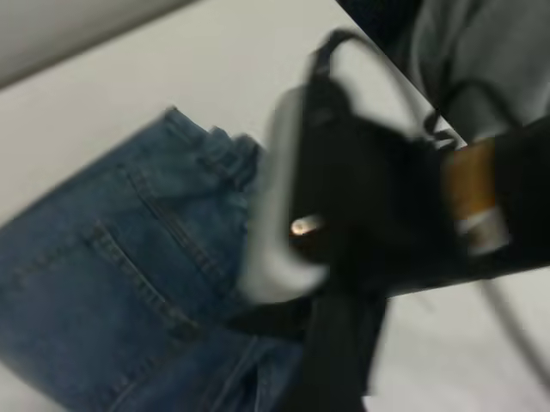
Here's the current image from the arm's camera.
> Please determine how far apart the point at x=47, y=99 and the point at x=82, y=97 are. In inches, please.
1.0
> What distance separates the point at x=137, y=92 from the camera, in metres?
0.440
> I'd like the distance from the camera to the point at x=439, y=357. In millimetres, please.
431
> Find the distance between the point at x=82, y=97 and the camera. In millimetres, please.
417
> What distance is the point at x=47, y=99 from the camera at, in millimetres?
405
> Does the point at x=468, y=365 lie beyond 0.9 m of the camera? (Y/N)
N
